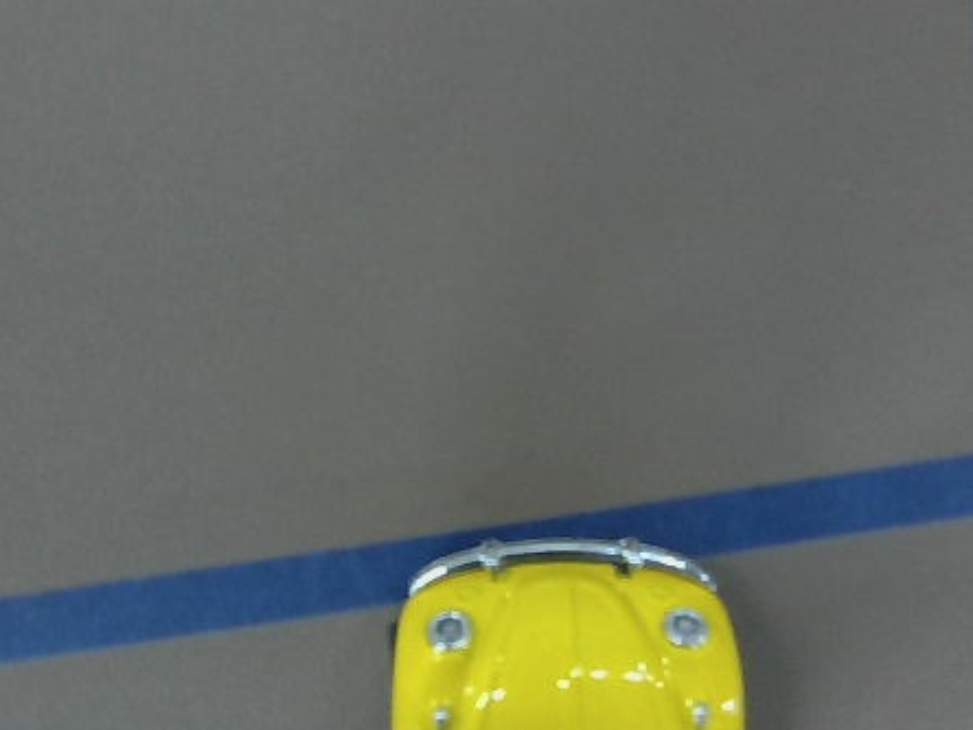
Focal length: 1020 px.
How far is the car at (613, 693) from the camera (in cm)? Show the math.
Real span ≈ 4.5 cm
Opposite edges: (393, 693), (741, 693)
Span in pixels = 741 - 393 = 348 px
Distance = focal length · real span / span in pixels = 1020 · 4.5 / 348 = 13.2 cm
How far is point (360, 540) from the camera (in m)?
0.156
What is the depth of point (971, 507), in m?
0.166
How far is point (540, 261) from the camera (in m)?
0.153
